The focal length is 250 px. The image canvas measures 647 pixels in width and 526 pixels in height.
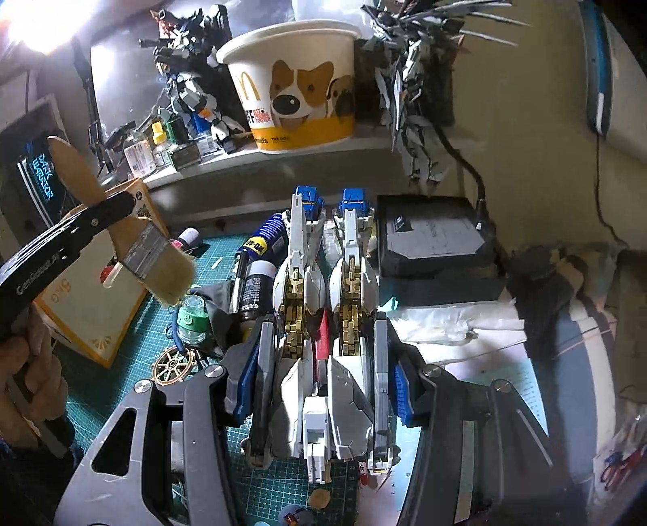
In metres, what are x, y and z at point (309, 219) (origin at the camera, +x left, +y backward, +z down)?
(0.006, -0.122, -0.021)

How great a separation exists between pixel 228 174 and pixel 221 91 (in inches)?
6.18

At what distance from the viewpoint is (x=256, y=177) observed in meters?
0.41

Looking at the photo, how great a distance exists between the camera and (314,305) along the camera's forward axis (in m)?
0.10

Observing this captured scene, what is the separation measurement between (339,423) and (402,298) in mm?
194

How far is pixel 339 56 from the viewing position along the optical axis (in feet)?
0.64

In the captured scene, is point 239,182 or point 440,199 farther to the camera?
point 239,182

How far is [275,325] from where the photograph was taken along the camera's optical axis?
0.10 metres

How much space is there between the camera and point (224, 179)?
1.354 feet

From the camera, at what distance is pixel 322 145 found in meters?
0.26

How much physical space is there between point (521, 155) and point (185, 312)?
64.2 cm

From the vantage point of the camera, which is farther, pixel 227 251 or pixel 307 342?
pixel 227 251

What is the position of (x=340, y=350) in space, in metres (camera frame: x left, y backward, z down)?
(-0.008, -0.096, 0.036)

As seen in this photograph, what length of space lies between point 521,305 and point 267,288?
29.8cm

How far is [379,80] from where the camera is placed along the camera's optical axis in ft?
0.60

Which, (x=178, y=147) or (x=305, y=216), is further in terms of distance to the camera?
(x=178, y=147)

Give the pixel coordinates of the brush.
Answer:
[158, 262]

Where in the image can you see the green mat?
(121, 389)

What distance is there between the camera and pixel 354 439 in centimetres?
6.6
